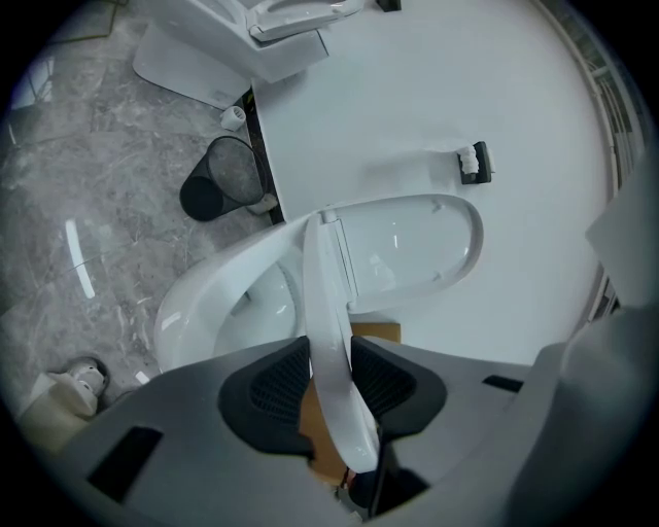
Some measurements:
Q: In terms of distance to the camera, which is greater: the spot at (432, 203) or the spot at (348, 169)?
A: The spot at (348, 169)
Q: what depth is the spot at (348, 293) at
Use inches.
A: 21.5 in
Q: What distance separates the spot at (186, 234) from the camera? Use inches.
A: 17.3 in
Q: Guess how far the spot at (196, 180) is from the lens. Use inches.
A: 17.0 in
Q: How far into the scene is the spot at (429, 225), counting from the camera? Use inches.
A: 17.7 in
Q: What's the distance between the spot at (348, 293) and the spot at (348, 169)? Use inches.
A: 21.9 in
